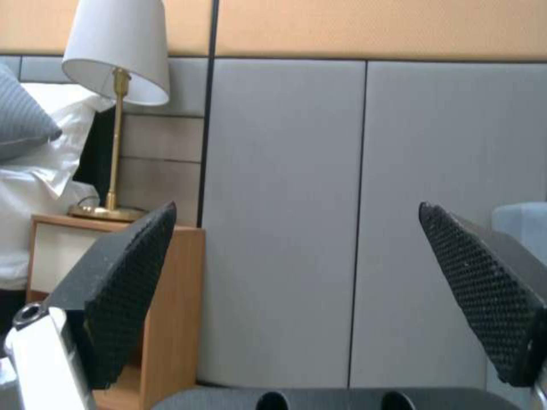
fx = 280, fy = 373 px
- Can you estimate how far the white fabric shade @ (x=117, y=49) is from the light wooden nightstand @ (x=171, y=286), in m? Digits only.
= 0.518
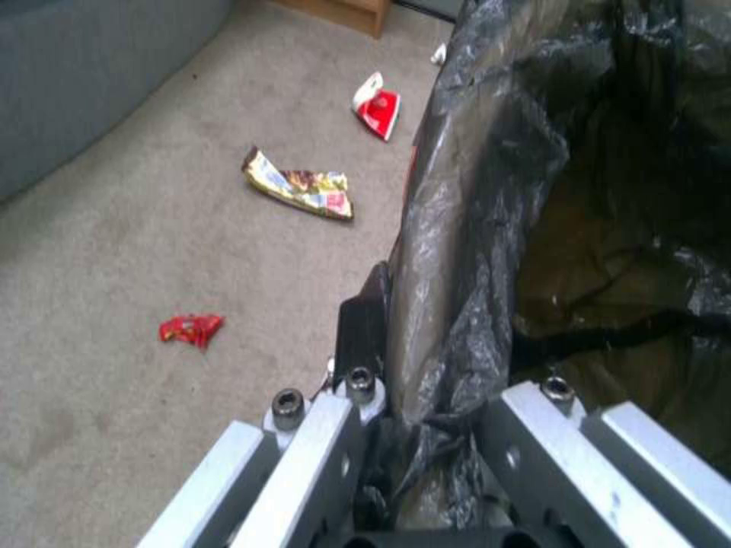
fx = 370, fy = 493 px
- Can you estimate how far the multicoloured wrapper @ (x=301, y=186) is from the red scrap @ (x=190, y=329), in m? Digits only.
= 0.270
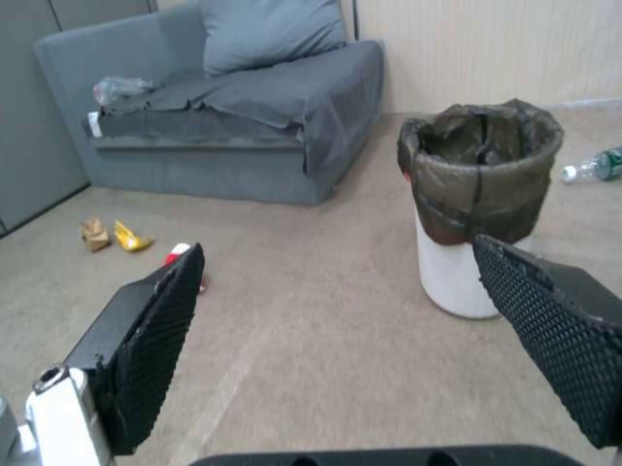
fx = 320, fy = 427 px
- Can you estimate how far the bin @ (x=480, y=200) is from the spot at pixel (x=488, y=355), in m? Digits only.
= 0.219
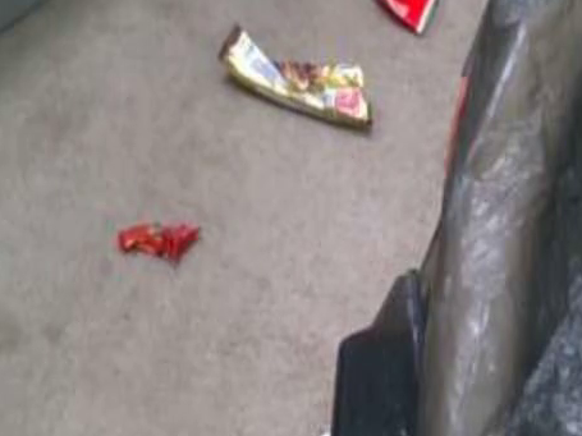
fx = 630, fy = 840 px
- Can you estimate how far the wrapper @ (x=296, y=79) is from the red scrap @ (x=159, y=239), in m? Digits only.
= 0.272
